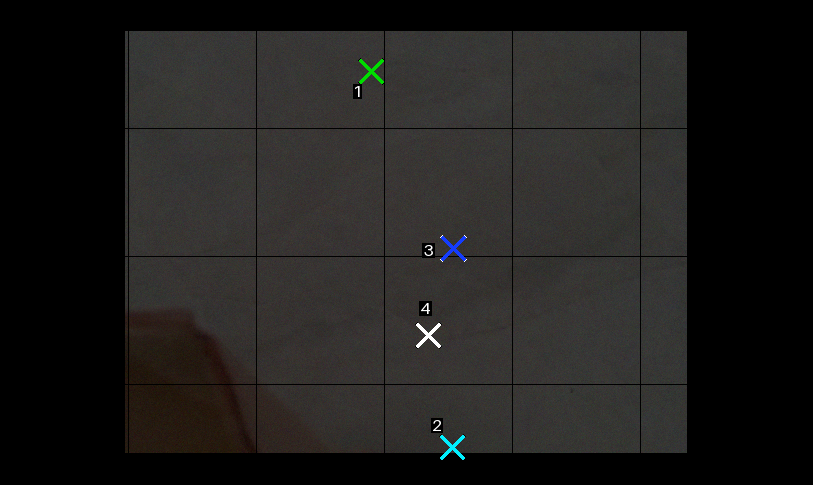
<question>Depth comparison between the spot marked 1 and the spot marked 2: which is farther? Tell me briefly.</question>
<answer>The farther one is the spot marked 1.</answer>
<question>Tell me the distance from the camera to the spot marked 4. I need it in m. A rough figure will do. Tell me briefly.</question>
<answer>It's roughly 0.23 m from the lens.</answer>
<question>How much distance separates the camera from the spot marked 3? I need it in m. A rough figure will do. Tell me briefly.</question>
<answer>Depth: 0.24 m.</answer>
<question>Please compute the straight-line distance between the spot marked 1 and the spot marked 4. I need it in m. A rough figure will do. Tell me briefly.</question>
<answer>Somewhere around 0.11 m.</answer>
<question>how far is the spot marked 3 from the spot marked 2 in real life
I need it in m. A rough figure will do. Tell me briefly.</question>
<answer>approx 0.07 m</answer>
